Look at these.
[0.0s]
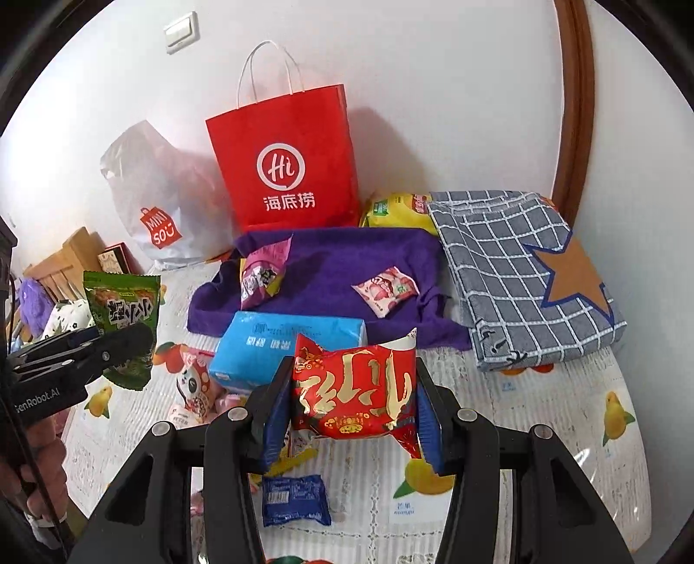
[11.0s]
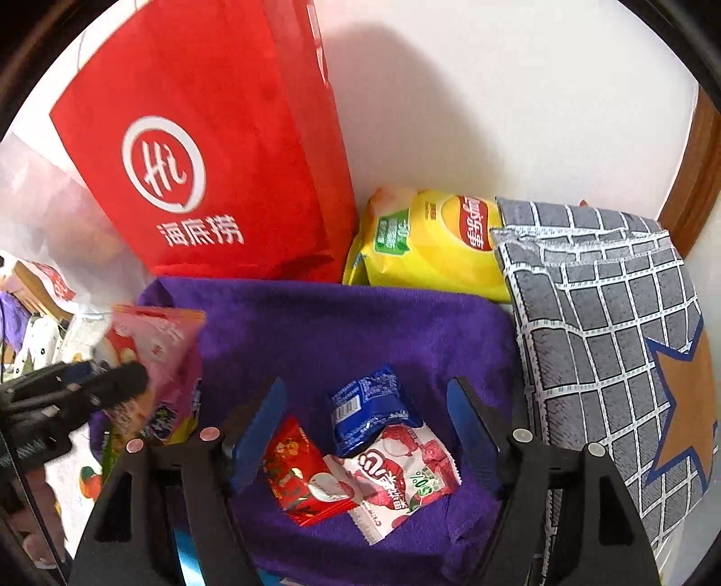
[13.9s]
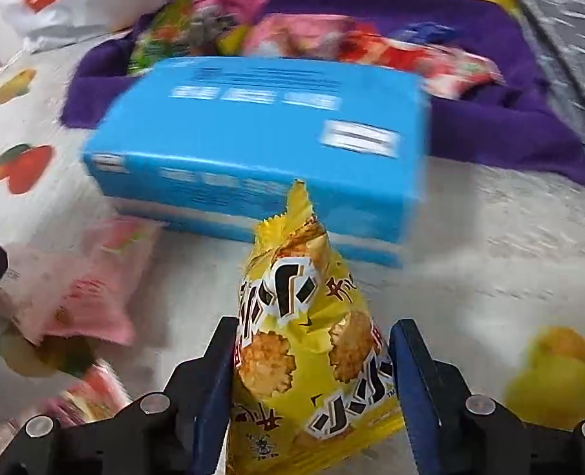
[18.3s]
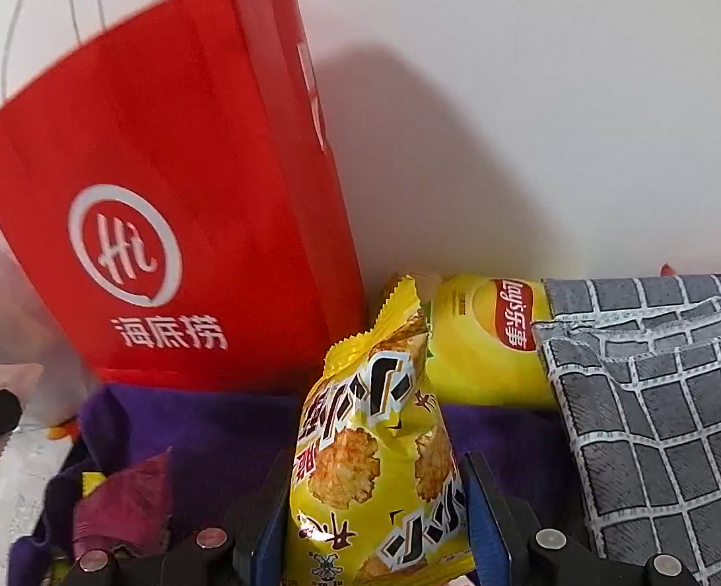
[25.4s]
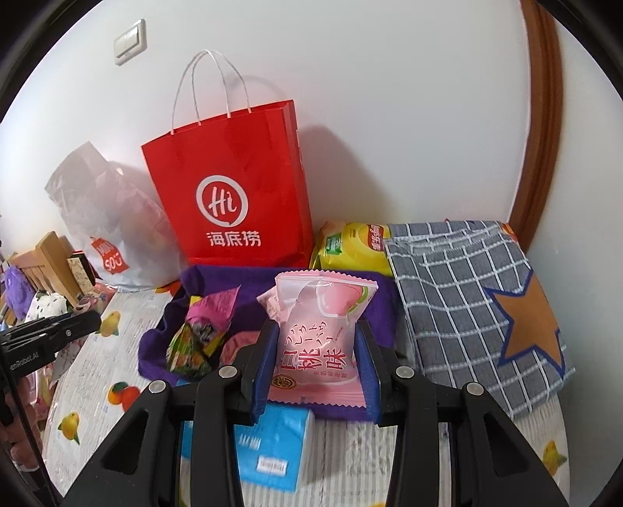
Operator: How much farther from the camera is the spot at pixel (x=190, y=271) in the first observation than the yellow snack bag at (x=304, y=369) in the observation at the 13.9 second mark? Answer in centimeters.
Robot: 37.9cm
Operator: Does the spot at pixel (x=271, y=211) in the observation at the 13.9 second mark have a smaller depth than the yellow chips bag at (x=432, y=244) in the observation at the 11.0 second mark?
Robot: yes
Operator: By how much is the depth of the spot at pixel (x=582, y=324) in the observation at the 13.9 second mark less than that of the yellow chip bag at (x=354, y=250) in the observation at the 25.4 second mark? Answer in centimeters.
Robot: 23.5cm
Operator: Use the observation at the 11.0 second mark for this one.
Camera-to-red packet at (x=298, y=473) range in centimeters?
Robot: 13.5cm
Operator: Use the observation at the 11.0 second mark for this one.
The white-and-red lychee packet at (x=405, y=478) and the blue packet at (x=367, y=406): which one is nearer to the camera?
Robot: the white-and-red lychee packet
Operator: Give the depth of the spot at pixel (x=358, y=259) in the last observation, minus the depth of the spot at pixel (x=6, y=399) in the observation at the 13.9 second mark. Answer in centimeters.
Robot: 23.0cm
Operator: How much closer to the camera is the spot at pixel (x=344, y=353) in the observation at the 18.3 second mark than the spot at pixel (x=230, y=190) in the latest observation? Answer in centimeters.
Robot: 19.0cm
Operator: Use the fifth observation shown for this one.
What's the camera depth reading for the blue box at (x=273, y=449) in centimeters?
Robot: 16.4cm
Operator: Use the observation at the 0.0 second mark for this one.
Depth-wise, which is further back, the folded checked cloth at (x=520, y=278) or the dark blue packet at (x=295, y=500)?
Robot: the folded checked cloth
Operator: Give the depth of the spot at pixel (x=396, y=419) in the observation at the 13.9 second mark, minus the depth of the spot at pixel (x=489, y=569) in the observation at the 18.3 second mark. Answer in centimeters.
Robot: 3.5cm
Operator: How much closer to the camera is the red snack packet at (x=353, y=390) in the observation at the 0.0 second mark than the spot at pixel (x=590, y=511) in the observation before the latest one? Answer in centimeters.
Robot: 5.4cm
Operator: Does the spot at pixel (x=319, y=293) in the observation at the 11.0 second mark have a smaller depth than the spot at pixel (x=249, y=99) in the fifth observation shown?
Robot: yes
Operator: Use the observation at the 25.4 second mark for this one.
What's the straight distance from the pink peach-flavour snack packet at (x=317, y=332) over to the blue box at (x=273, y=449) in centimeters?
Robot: 15.2cm
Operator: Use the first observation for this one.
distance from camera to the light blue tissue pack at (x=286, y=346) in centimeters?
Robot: 25.1cm
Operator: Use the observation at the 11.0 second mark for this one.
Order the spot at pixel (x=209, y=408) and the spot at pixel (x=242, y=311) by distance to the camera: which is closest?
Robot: the spot at pixel (x=209, y=408)
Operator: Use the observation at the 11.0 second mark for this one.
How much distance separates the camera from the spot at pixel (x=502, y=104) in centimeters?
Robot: 18.5cm
